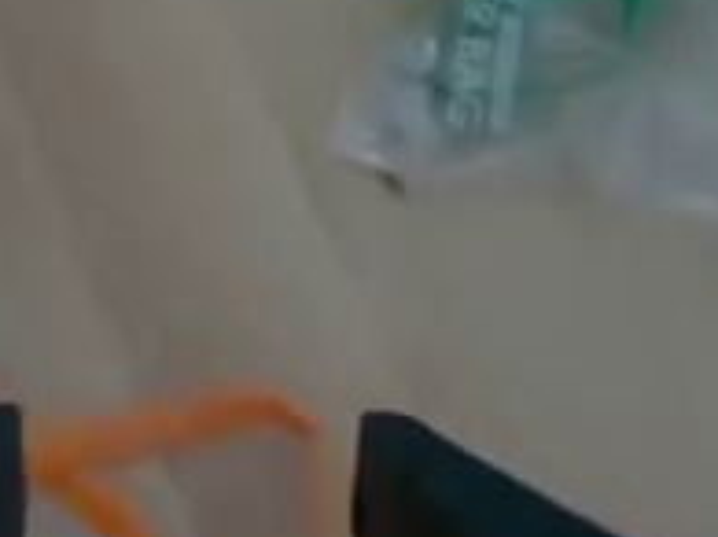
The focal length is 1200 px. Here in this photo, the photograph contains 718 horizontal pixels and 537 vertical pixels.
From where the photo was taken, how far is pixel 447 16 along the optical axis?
239mm

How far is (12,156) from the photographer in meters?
0.208

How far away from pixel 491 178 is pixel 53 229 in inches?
3.17

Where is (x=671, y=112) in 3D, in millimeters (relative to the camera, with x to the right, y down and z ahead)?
(56, -29, 243)

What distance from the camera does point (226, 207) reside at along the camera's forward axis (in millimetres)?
215

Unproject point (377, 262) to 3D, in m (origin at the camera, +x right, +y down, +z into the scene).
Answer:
(0.002, -0.001, 0.218)

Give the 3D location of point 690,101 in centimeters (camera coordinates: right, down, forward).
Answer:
(6.0, -3.2, 24.5)

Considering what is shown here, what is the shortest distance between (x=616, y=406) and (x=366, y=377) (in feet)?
0.142

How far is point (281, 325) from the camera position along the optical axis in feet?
0.690

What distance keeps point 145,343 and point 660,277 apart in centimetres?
9.3

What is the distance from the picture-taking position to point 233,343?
0.207 meters

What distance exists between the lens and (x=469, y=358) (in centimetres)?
21.7

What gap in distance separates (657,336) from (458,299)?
3.5cm

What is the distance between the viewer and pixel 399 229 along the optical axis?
0.222 m

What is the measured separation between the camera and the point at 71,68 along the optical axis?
8.53 inches

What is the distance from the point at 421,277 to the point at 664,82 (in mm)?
63

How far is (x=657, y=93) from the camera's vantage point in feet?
0.798
